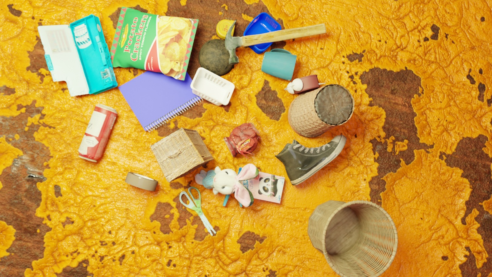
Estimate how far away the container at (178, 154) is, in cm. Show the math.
Edges: (159, 164), (203, 140)
True span ≈ 14.7 cm
Apparent span = √((203 - 159)² + (164 - 140)²) = 50 px
Focal length ≈ 350 px
Depth = focal length · true span / apparent span = 350 · 14.7 / 50 = 102.9 cm
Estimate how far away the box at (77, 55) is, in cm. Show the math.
Edges: (77, 20), (96, 93)
True span ≈ 23.0 cm
Apparent span = √((96 - 77)² + (93 - 20)²) = 75 px
Depth = focal length · true span / apparent span = 350 · 23.0 / 75 = 107.3 cm
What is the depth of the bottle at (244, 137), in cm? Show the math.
Edges: (228, 148), (258, 132)
True span ≈ 10.7 cm
Apparent span = √((258 - 228)² + (148 - 132)²) = 34 px
Depth = focal length · true span / apparent span = 350 · 10.7 / 34 = 110.1 cm
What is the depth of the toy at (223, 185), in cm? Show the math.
Edges: (195, 176), (257, 176)
True span ≈ 18.8 cm
Apparent span = 257 - 195 = 62 px
Depth = focal length · true span / apparent span = 350 · 18.8 / 62 = 106.1 cm
